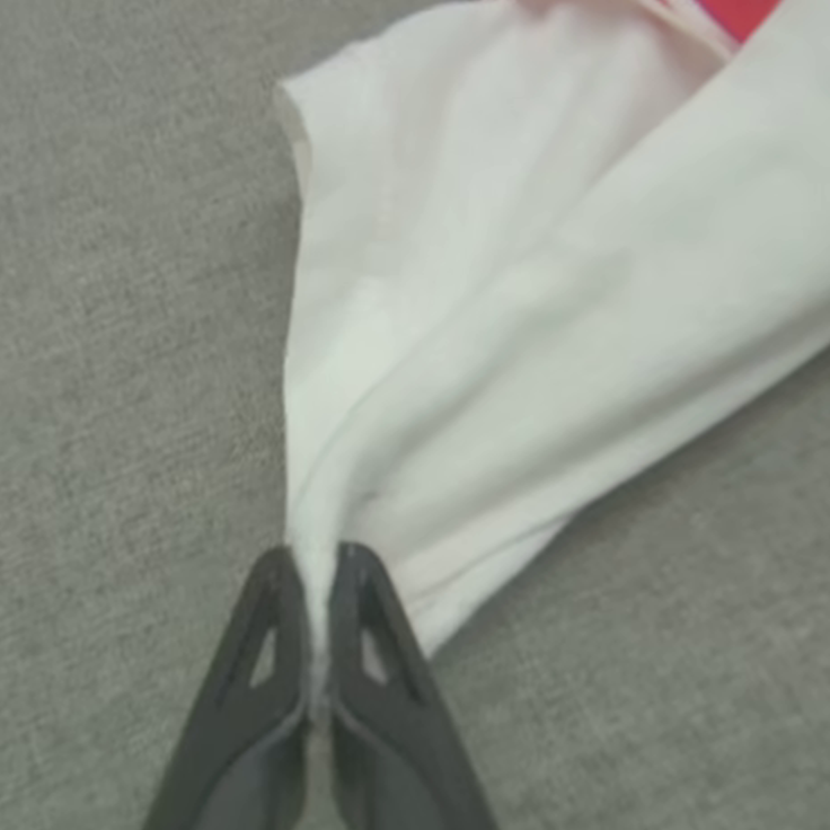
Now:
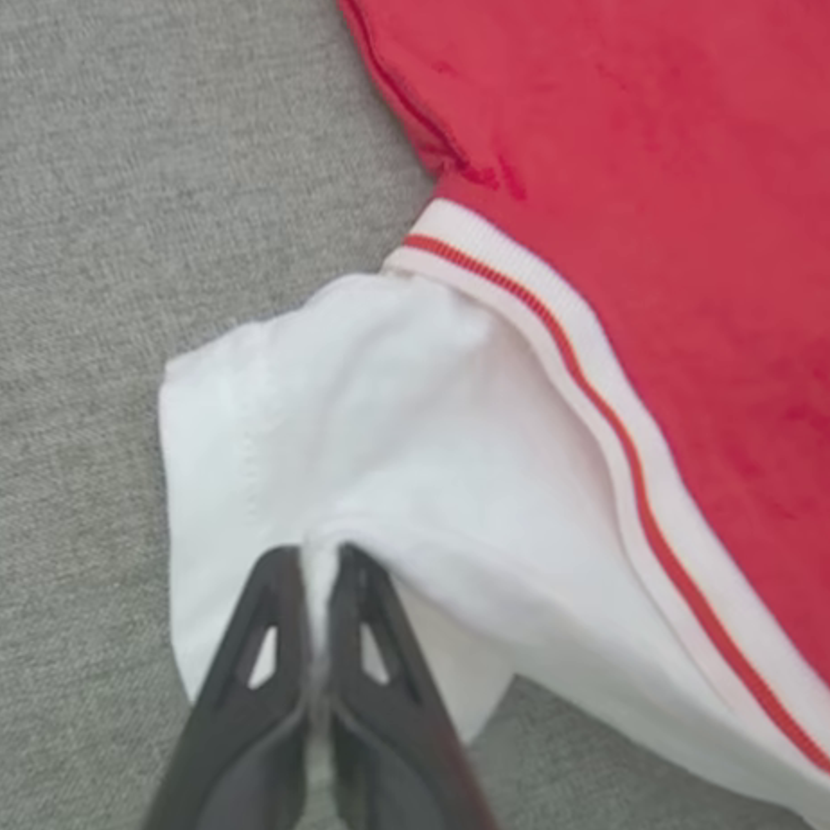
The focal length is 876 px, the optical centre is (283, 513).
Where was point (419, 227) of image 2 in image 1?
moved
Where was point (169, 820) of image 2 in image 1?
on the gripper
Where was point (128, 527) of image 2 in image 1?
out of view
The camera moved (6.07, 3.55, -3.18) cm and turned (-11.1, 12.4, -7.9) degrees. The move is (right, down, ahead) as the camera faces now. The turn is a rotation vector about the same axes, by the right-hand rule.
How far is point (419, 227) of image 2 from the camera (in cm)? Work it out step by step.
Match in image 1: it moved, so can't triangulate
Estimated depth: about 15.5 cm
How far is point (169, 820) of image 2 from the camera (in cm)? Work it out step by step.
Match in image 1: it moves with the camera, so can't triangulate
Estimated depth: about 6.9 cm
